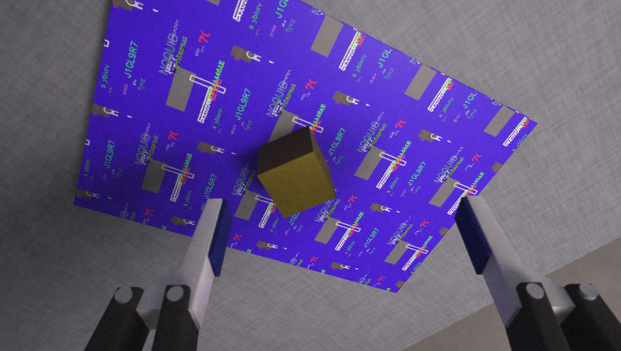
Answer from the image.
### Find how much deeper point (x=253, y=306) is than point (x=30, y=229) in this image.
[A] 0.119 metres
[B] 0.247 metres
[C] 0.057 metres
[C] 0.057 metres

### Along the viewing direction, how far away is the block at (x=295, y=172)?
[A] 0.179 metres
[B] 0.099 metres
[A] 0.179 metres

### I want to know how far the book at (x=262, y=87) is from the camera.
[A] 0.186 metres
[B] 0.042 metres
[C] 0.068 metres
[D] 0.113 metres
[A] 0.186 metres

### Is point (x=241, y=127) more in the foreground than point (x=183, y=37)?
[A] Yes
[B] No
[B] No

### Distance of point (x=311, y=69) from the lens?
[A] 0.183 metres
[B] 0.326 metres
[A] 0.183 metres

### Between the block at (x=295, y=172) and point (x=183, y=37), what's the distance?
[A] 0.027 metres
[B] 0.047 metres
[C] 0.015 metres
[D] 0.083 metres
[D] 0.083 metres

### Find the depth of point (x=453, y=24).
[A] 0.186 metres
[B] 0.304 metres
[C] 0.114 metres
[A] 0.186 metres

